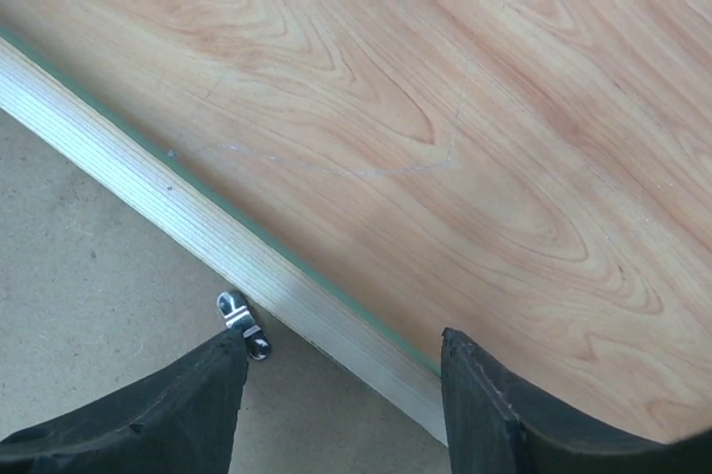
Report the distance the small metal clip lies ahead of the fingertips along the gripper's heading. Use m. -> About 0.010 m
Report the distance the board located at 558,174 lies ahead of the fingertips along the gripper's heading. Use m. -> About 0.047 m
Please check if the fingers are aligned to the board located at 558,174 within 0.037 m. Reply YES or NO. -> NO
In the left-right direction, how far is the small metal clip from the fingers, in m? -> 0.032 m left
